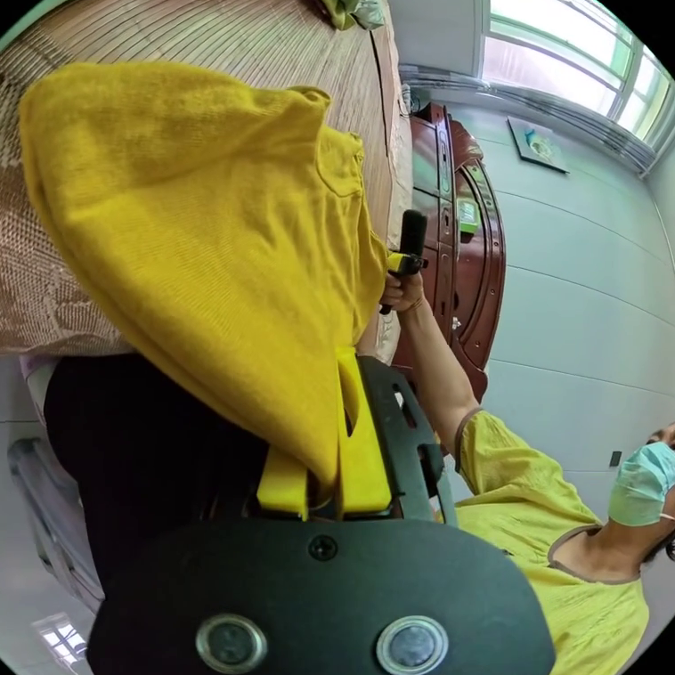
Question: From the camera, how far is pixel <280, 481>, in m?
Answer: It's roughly 0.063 meters from the lens.

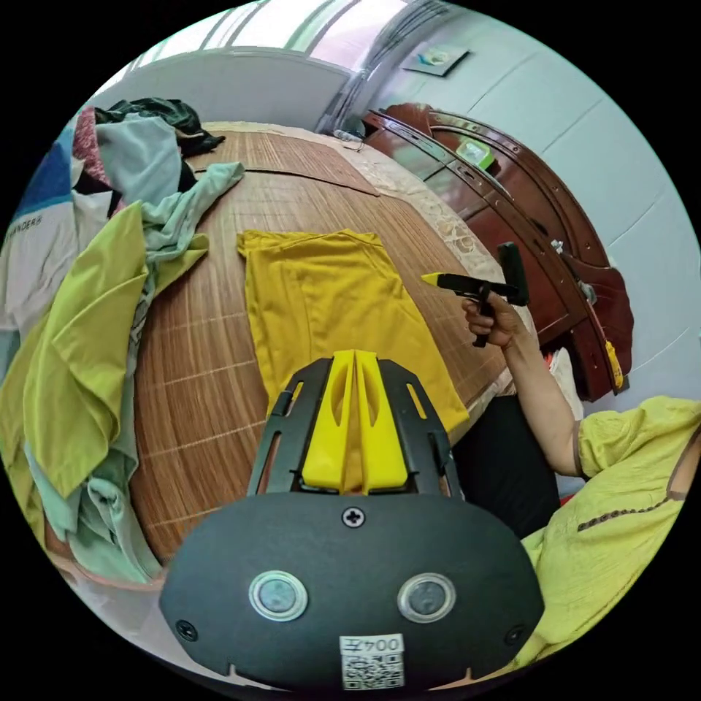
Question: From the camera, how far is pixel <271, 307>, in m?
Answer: It's roughly 0.253 meters from the lens.

